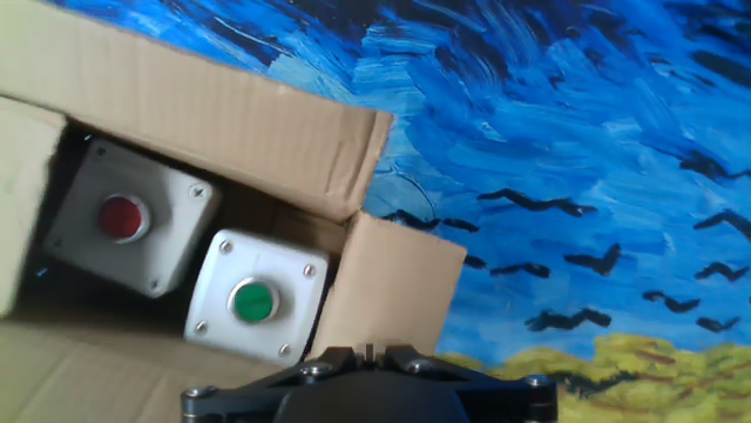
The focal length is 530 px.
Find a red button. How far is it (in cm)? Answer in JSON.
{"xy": [121, 217], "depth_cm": 30.5}
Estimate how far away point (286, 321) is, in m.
0.326
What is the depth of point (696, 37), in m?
0.441
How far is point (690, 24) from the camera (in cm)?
44.1
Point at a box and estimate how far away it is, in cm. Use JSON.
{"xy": [100, 364], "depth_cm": 26.0}
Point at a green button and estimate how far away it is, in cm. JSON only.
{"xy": [254, 299], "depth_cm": 31.6}
